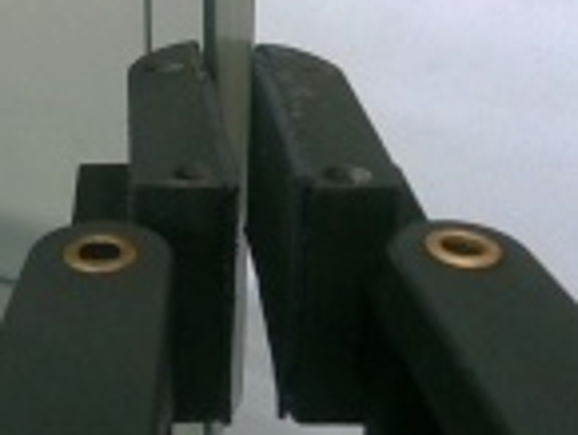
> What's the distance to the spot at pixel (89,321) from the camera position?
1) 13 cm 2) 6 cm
2
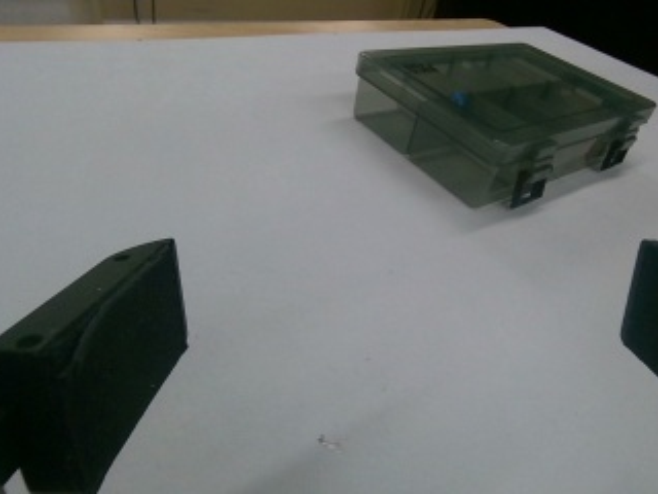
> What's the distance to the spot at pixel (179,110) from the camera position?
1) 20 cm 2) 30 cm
2
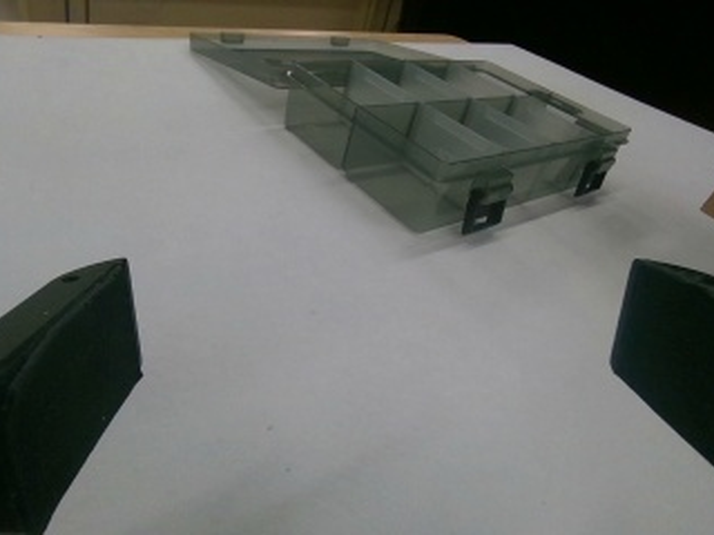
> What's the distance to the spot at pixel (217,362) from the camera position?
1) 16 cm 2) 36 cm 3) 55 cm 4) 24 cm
1
